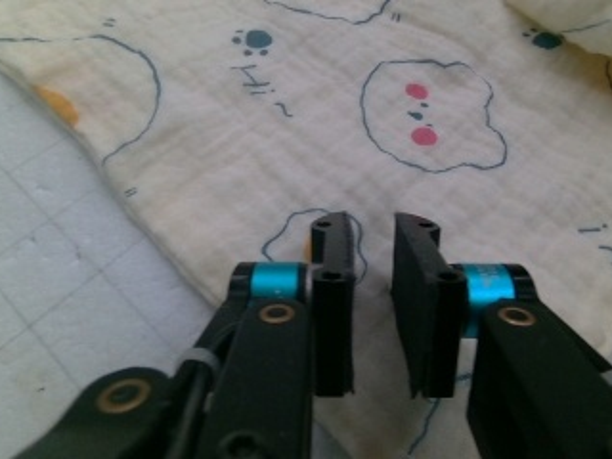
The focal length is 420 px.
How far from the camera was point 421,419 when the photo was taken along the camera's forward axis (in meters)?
0.10

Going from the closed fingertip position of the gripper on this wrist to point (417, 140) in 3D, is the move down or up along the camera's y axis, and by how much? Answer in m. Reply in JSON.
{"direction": "up", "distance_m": 0.038}

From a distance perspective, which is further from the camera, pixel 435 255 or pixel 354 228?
pixel 354 228

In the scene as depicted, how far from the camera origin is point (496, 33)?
0.537 ft

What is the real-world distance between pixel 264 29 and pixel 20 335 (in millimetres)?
132

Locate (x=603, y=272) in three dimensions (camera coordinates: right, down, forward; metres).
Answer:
(0.087, 0.013, 0.115)

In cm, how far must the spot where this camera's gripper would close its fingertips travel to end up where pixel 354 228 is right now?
1.2

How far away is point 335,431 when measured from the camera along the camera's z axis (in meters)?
0.10

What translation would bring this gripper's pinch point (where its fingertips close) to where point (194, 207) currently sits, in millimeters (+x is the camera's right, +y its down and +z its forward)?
(-49, -14, 12)

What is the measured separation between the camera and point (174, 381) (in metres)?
0.06

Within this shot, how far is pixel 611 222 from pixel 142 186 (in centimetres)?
14.5

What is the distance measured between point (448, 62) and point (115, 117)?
12.3 cm

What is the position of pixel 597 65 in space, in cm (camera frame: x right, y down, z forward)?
(11.6, -6.5, 15.6)

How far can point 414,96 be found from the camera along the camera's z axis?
14.9 centimetres

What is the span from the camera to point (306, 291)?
0.255 feet

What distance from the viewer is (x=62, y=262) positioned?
0.12m

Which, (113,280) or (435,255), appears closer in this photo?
(435,255)

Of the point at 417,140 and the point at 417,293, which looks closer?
the point at 417,293

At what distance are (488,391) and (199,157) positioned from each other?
10.5cm

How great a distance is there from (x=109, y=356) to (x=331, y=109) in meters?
0.10

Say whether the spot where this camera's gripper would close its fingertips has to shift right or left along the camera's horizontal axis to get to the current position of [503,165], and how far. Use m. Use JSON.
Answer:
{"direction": "right", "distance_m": 0.049}

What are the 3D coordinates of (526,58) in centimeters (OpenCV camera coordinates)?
(8.7, -6.8, 15.8)

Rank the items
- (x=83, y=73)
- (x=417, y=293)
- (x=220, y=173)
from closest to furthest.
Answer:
(x=417, y=293)
(x=220, y=173)
(x=83, y=73)

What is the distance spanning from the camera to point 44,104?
0.14 metres

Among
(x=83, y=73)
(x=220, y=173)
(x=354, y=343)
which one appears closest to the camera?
(x=354, y=343)

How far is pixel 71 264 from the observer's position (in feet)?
0.38
